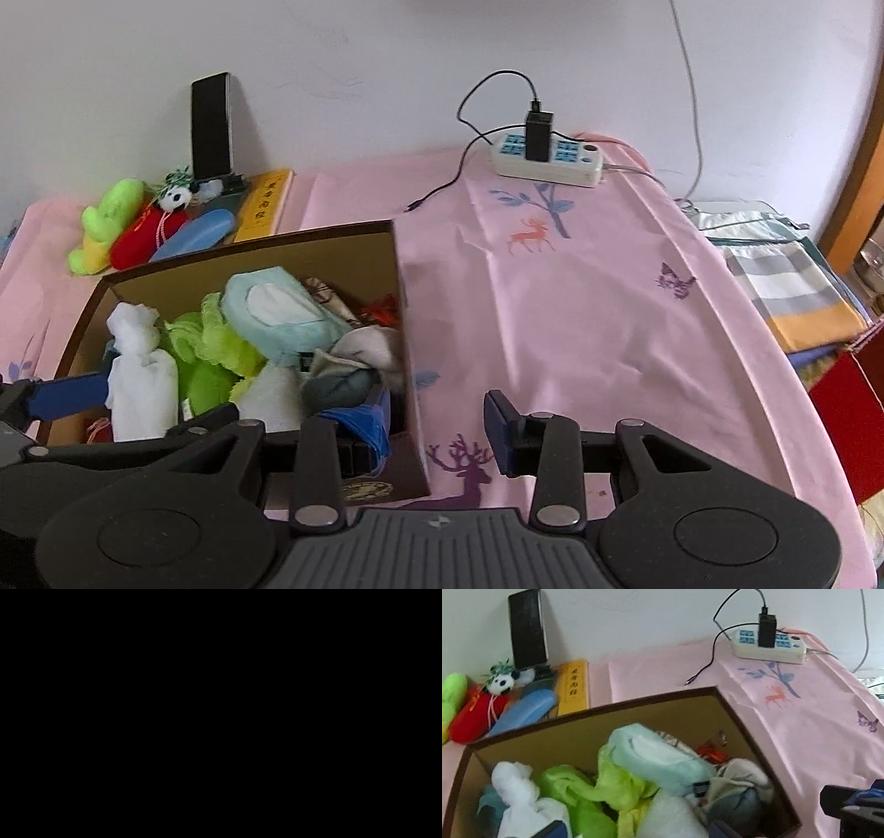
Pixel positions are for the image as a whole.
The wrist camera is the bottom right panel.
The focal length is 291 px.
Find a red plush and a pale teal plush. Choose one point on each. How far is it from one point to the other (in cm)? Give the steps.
Red plush: at (475, 716), depth ≈ 47.1 cm
Pale teal plush: at (660, 757), depth ≈ 25.8 cm
Difference across the image ≈ 34.6 cm
Depth difference = 47.1 - 25.8 = 21.3 cm
Distance = √(difference across the image² + depth difference²) = √(34.6² + 21.3²) = 40.6 cm
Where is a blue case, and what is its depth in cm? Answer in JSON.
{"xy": [527, 710], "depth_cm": 45.3}
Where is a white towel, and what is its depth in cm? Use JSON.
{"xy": [671, 835], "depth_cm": 22.1}
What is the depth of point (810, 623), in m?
0.638
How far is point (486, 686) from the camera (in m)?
0.490
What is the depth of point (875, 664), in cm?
76.7
